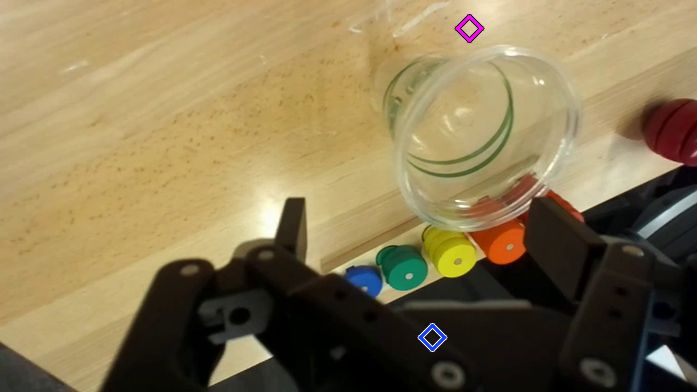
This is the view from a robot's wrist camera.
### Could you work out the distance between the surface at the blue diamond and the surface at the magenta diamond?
Approx. 26.3 cm

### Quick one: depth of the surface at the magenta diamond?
Approx. 28.2 cm

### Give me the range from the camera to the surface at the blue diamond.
Approx. 7.4 cm

